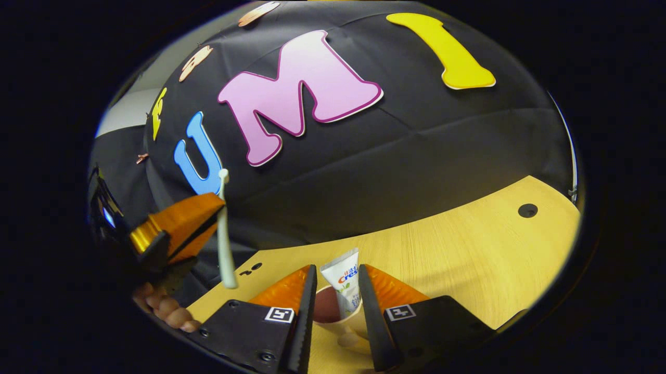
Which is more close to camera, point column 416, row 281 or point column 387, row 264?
Point column 416, row 281.
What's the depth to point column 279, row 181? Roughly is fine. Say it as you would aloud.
Four hundred ten millimetres.
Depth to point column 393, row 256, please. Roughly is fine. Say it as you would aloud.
Two hundred ninety-one millimetres.
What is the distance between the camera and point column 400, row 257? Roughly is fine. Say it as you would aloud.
Two hundred seventy-nine millimetres.
